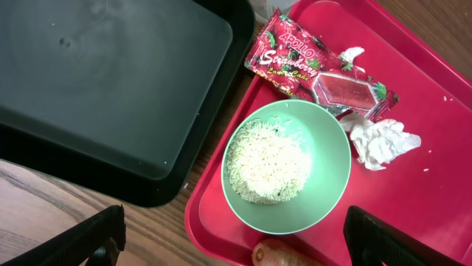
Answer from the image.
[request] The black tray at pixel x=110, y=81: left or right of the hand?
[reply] left
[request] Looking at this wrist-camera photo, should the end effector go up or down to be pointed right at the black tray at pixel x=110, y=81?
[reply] up
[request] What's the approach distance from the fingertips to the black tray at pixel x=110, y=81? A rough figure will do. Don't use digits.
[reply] thirteen centimetres
